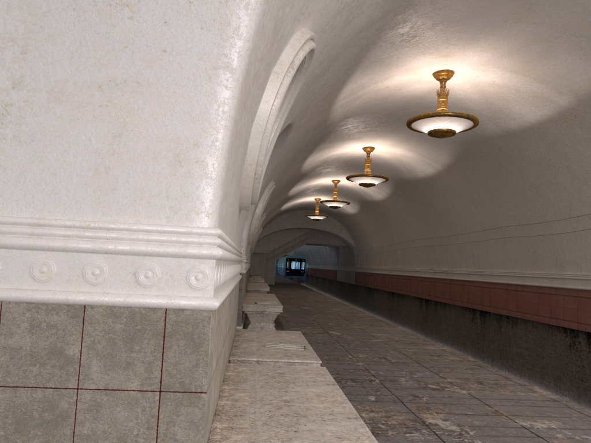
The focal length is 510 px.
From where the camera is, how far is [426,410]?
4183mm

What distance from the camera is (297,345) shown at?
3812 millimetres

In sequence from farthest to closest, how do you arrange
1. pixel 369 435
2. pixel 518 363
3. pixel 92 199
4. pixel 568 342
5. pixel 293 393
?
pixel 518 363 > pixel 568 342 > pixel 293 393 > pixel 369 435 > pixel 92 199

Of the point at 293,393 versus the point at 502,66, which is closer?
the point at 293,393

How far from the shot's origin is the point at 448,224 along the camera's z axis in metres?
13.8

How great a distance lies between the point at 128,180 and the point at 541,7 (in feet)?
17.7

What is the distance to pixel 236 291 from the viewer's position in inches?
170

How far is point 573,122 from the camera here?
7.32 meters

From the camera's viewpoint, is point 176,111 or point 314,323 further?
point 314,323

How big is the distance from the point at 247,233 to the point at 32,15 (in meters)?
6.10

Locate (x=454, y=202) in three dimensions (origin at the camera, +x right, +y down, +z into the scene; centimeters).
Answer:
(394, -48, 1270)

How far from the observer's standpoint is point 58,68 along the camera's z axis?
1.63 metres

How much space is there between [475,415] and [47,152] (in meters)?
3.77

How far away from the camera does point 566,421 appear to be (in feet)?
13.3

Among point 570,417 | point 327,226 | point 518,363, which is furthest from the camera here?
point 327,226

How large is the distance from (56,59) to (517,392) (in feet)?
16.3

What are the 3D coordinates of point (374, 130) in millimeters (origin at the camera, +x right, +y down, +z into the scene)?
(1627, -1889, 10569)

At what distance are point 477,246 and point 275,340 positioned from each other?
9.38 metres

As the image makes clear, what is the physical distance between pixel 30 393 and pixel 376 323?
958 cm

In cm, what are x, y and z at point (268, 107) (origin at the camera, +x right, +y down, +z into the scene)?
(-15, -62, 279)

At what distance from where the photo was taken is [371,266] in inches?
930

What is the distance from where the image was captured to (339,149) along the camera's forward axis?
1198 centimetres

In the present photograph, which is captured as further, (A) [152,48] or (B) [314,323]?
(B) [314,323]
